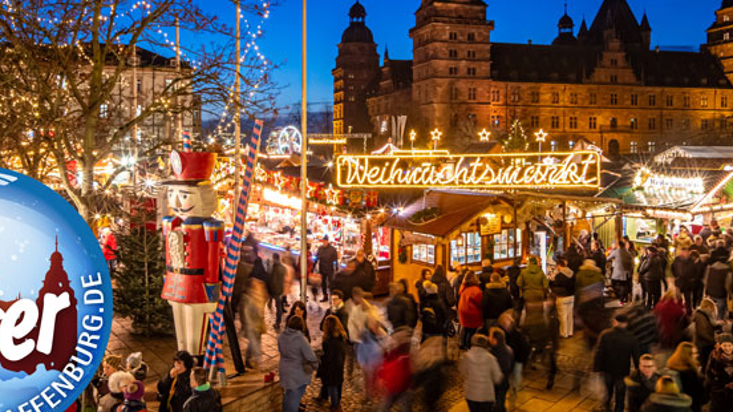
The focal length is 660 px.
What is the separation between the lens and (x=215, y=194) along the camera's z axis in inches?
344

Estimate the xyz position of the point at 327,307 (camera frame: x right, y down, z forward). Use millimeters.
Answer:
(-934, 2372, 15673)

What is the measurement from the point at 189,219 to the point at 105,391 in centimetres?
221

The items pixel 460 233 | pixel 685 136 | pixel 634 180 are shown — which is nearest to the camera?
pixel 460 233

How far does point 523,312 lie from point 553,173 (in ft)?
12.5

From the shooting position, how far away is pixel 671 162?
94.3ft

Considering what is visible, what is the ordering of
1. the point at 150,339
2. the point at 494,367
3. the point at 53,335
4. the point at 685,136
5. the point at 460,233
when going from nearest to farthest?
the point at 53,335 → the point at 494,367 → the point at 150,339 → the point at 460,233 → the point at 685,136

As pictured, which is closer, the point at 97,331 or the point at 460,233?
the point at 97,331

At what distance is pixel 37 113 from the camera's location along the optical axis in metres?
9.90

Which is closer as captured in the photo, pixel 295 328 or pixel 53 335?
pixel 53 335

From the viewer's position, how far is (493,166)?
1478cm

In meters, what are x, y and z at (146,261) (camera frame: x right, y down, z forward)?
(-4.18, 1.04, 12.50)

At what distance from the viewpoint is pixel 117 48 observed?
10688 millimetres

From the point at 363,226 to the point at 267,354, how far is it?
5.83 m

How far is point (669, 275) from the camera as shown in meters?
19.1

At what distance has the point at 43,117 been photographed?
9.23m

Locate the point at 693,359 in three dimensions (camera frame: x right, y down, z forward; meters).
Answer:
(3.62, 1.69, 7.58)

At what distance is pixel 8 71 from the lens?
9.74 metres

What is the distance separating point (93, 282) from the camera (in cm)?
275

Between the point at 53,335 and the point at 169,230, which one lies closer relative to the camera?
the point at 53,335

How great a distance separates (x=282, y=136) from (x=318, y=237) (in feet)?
22.9

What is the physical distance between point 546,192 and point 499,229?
1454mm

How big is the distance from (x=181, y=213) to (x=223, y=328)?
1612 millimetres
